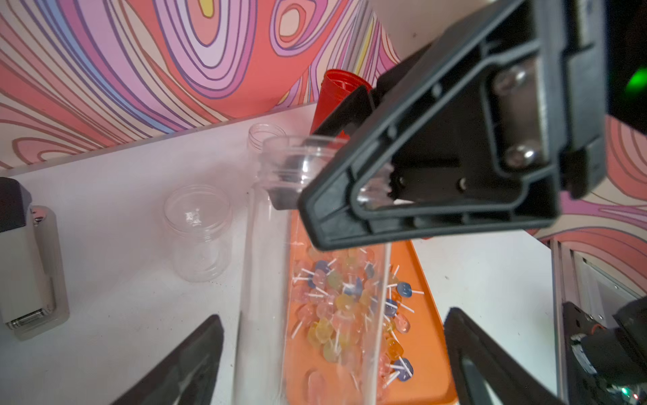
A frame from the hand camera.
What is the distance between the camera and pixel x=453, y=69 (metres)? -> 0.068
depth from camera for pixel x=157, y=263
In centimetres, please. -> 27.9
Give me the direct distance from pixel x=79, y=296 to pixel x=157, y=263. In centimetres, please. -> 6.9
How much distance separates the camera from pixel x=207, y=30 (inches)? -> 16.1
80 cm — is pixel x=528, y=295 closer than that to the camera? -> yes
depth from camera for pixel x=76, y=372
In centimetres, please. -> 20.1
